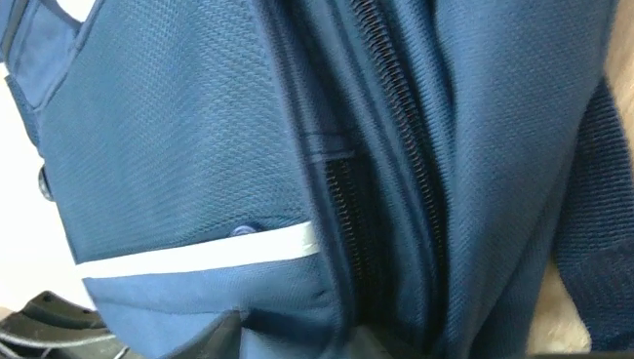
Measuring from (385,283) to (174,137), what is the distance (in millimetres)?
86

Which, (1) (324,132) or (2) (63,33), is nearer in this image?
(1) (324,132)

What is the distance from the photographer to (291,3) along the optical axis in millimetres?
107

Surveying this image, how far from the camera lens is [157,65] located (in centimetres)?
14.2

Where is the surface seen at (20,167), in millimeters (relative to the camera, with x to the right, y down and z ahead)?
(-490, -20, 679)

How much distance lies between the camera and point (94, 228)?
215 mm

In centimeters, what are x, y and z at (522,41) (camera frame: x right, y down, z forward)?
(4.2, -2.8, 9.0)

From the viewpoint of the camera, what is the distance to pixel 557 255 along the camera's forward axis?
12.3 cm

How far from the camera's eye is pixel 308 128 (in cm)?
10.9

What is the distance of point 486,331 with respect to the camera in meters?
0.122

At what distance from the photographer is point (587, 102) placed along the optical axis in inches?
3.96

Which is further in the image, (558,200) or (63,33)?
(63,33)

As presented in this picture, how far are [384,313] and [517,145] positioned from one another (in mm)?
61

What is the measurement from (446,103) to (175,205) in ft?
0.337

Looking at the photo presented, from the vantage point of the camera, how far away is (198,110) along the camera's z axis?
0.434 feet

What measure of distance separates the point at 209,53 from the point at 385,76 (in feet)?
0.171

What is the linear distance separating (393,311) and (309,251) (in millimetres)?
32

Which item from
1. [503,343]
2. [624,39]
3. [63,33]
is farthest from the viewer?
[63,33]

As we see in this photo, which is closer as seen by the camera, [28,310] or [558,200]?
[558,200]

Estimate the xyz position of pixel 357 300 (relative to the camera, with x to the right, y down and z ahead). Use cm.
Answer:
(1.2, 3.5, 12.1)

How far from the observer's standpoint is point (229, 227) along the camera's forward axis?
13.8cm

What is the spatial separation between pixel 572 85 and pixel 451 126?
26 mm

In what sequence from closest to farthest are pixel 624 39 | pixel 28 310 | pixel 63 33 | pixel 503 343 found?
pixel 624 39
pixel 503 343
pixel 63 33
pixel 28 310
